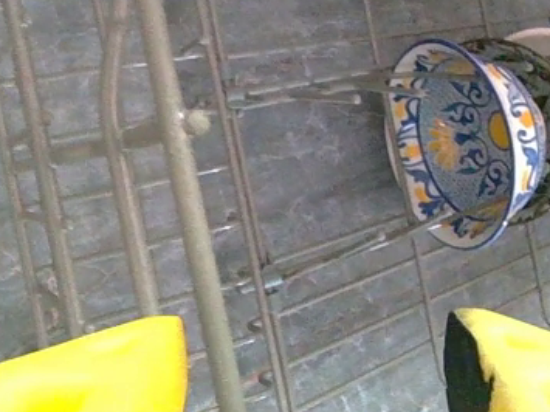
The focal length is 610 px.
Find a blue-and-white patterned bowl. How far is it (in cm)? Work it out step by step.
Pixel: (471, 127)
Edge pixels: (459, 47), (481, 245)
Apparent size = √((481 − 459)² + (245 − 47)²) = 199 px
True size ≈ 11.3 cm
Depth = focal length × true size / apparent size = 610 × 11.3 / 199 = 34.6 cm
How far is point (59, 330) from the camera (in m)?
0.31
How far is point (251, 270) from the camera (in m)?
0.37
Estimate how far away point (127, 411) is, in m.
0.07
